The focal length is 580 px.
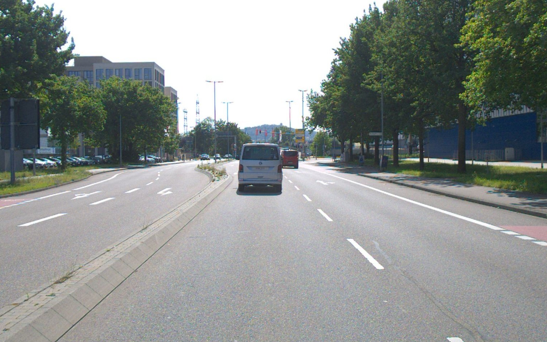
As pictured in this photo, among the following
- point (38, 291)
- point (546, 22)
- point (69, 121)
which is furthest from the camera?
point (69, 121)

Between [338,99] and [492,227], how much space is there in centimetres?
4714

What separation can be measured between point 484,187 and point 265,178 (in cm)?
918

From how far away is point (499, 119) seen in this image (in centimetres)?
6746

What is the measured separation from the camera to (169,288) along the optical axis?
6808 millimetres

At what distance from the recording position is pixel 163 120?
78361 mm

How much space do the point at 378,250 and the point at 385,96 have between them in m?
41.6

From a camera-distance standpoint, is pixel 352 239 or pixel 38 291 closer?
pixel 38 291

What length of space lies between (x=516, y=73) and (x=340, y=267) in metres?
22.0

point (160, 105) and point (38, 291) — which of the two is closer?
point (38, 291)

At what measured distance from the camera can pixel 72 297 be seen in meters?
5.67

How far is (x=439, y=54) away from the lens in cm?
3779

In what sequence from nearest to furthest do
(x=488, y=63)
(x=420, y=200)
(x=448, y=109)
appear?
(x=420, y=200) < (x=488, y=63) < (x=448, y=109)

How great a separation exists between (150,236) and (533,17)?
14.1 meters

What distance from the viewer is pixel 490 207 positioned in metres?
17.5

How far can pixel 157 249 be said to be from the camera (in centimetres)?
937

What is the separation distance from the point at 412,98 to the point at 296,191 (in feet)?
88.3

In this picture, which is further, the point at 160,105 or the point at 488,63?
the point at 160,105

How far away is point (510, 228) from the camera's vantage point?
12589mm

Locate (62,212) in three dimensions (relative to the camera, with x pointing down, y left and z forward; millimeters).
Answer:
(1177, 6291, 17374)

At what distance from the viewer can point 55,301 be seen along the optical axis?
17.9ft

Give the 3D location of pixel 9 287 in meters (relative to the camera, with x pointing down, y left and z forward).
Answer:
(1.31, 3.13, 6.94)

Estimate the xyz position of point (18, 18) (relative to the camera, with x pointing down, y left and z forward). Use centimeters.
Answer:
(-871, 1536, 3480)
